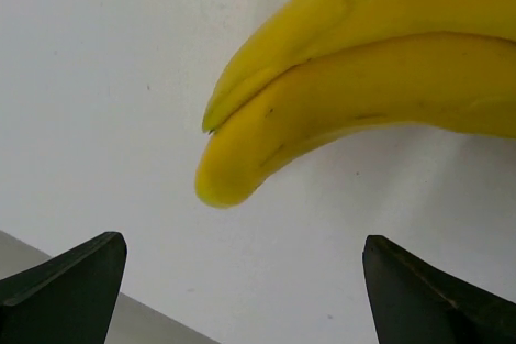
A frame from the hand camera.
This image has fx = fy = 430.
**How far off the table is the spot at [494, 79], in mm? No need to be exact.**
Approximately 59 millimeters

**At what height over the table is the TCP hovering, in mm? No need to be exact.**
Approximately 93 millimeters

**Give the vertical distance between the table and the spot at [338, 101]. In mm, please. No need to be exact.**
Approximately 69 millimeters

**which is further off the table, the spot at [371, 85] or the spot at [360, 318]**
The spot at [371, 85]

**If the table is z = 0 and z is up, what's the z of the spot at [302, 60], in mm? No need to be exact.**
Approximately 62 millimeters

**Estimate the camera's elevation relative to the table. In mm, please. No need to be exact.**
Approximately 174 millimeters

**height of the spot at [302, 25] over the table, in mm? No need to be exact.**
Approximately 58 millimeters

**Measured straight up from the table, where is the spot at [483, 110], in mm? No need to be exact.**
Approximately 63 millimeters

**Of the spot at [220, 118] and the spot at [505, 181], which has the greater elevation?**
The spot at [220, 118]

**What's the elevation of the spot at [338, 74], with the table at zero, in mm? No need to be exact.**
Approximately 64 millimeters

